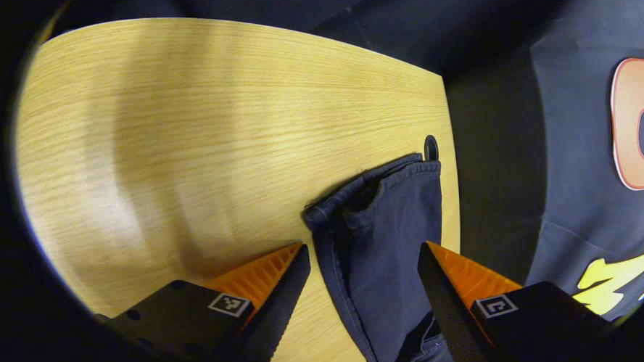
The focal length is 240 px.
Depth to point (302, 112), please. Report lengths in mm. The camera is 151 mm from point (302, 112).
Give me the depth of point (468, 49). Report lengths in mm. Looks like 295 mm.
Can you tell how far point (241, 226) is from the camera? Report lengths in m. I'd estimate 0.13 m.
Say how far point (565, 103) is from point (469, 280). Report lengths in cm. Just about 38 cm.
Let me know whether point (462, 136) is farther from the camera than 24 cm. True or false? true
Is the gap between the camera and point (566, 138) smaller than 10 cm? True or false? false
